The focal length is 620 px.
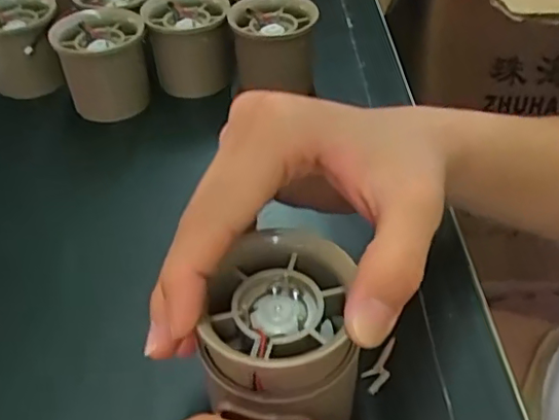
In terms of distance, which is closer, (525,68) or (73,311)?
(73,311)

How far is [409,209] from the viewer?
198mm

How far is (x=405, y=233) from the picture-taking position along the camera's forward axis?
0.634 ft

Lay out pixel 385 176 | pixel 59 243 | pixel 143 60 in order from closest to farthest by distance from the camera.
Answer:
pixel 385 176 < pixel 143 60 < pixel 59 243

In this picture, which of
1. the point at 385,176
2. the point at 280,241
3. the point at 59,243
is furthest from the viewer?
the point at 59,243

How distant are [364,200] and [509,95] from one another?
36.4 centimetres

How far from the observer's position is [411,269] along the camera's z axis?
19.0 centimetres

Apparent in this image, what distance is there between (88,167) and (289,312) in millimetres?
247

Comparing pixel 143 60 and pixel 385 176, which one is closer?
pixel 385 176

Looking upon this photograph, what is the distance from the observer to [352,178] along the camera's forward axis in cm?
20.4

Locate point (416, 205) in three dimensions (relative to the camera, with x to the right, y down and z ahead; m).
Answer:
(0.045, -0.002, 0.200)

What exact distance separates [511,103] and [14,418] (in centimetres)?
44.7

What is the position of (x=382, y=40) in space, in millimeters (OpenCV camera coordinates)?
(79, -129, 468)

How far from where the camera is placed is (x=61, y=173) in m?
0.417

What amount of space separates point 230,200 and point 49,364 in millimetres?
286

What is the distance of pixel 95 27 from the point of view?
1.289 feet

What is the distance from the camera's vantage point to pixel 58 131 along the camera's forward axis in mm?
417

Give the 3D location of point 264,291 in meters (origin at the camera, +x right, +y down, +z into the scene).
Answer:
(-0.005, 0.029, 0.220)

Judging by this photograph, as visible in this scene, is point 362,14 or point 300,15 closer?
point 300,15

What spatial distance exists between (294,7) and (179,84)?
9.1 cm

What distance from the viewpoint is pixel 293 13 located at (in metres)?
0.399

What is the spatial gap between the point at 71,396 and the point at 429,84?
1.201 ft

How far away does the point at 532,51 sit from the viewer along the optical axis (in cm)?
47.8
